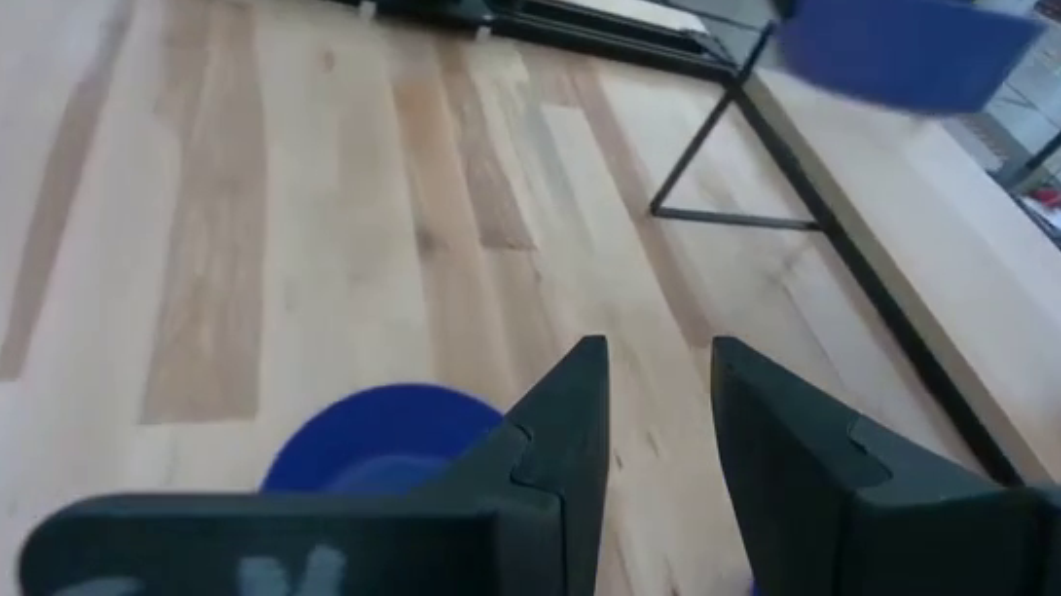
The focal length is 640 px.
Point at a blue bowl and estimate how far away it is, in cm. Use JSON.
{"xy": [902, 49], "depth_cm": 26.0}
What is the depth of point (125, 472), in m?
0.25
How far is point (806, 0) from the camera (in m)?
0.27
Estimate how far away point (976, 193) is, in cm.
44.2
